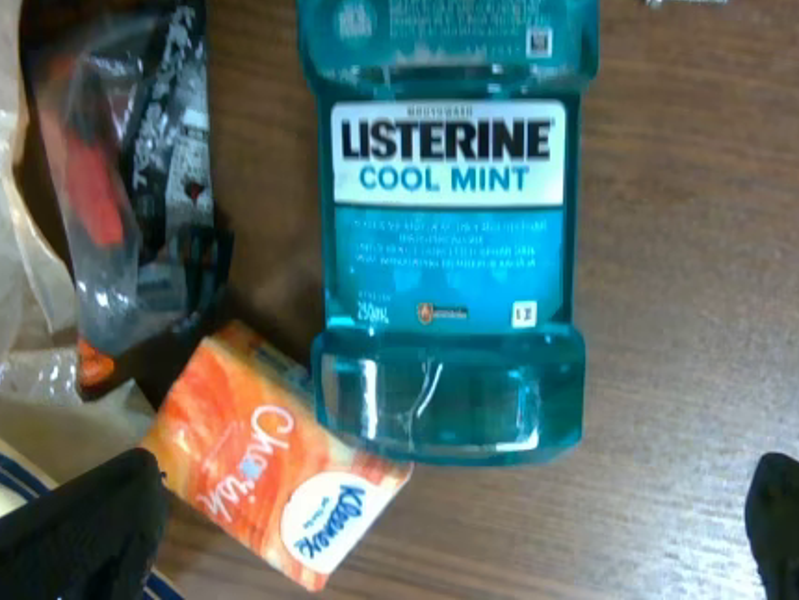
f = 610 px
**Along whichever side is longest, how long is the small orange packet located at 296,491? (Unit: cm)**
7.3 cm

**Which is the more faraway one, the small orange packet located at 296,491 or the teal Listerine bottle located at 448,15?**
The small orange packet

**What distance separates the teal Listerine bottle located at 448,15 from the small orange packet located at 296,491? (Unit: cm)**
13.9 cm

